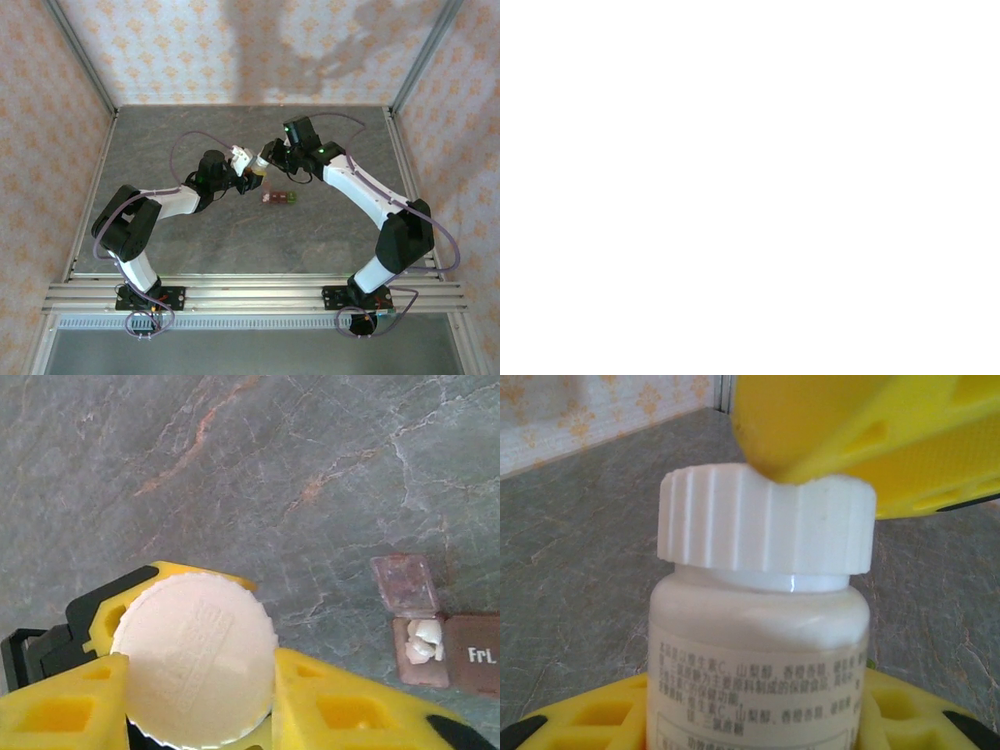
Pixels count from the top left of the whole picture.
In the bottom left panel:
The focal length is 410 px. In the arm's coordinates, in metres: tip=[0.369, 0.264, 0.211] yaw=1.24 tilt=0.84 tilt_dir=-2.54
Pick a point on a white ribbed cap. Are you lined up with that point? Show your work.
White ribbed cap: pixel (193, 660)
Where the gripper would land if lowered straight down: (206, 672)
Offset right in the picture ~ -0.002 m
Offset up in the picture ~ 0.003 m
Picture right, in the arm's axes = (cos(yaw), sin(yaw)) = (cos(1.24), sin(1.24)) = (0.325, 0.946)
Picture up, in the arm's axes = (-sin(yaw), cos(yaw)) = (-0.946, 0.325)
Move = offset right * picture right + offset up * picture up = -0.002 * (0.325, 0.946) + 0.003 * (-0.946, 0.325) = (-0.003, -0.001) m
New position = tip + move = (0.369, 0.264) + (-0.003, -0.001) = (0.366, 0.263) m
Length of the move = sqrt((-0.003)**2 + (-0.001)**2) = 0.003 m
Lined up (within 0.02 m)? 0.003 < 0.02, so yes
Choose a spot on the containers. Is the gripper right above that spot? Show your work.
Containers: pixel (455, 643)
Where the gripper would land if lowered straight down: (206, 672)
Offset right in the picture ~ 0.020 m
Offset up in the picture ~ -0.027 m (measured in the arm's xy plane; from this camera angle, the point appears above the landing spot)
Picture right, in the arm's axes = (cos(yaw), sin(yaw)) = (cos(1.24), sin(1.24)) = (0.325, 0.946)
Picture up, in the arm's axes = (-sin(yaw), cos(yaw)) = (-0.946, 0.325)
Move = offset right * picture right + offset up * picture up = 0.020 * (0.325, 0.946) + (-0.027) * (-0.946, 0.325) = (0.032, 0.010) m
New position = tip + move = (0.369, 0.264) + (0.032, 0.010) = (0.401, 0.274) m
Length of the move = sqrt(0.032**2 + 0.010**2) = 0.034 m
Lined up (within 0.02 m)? 0.034 >= 0.02, so no
